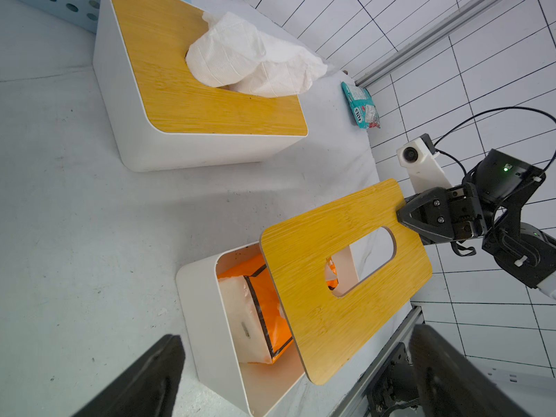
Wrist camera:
Distance from the end of the fingers to the pack at <264, 289>, please. Reply in plain English.

Around 5.6 in, I'd say.

